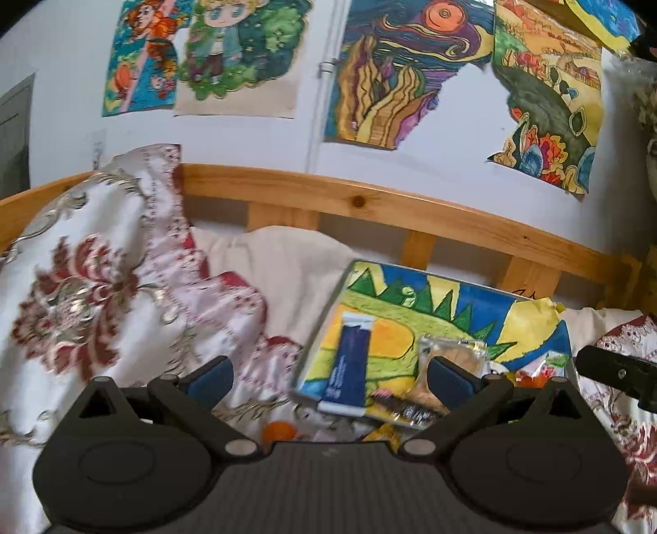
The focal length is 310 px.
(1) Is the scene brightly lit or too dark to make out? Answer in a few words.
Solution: Brightly lit
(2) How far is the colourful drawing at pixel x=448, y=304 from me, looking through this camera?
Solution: 43.8 centimetres.
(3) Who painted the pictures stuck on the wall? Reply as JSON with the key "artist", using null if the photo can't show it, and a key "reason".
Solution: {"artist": null, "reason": "The photo can't tell who painted the pictures."}
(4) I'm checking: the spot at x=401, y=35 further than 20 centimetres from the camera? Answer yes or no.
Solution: Yes.
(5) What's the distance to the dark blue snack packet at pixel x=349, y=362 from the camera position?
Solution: 33.6 centimetres.
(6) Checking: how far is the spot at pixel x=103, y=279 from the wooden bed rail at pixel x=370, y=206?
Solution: 37.6 centimetres.
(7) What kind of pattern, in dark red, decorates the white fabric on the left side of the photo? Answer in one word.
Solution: Floral
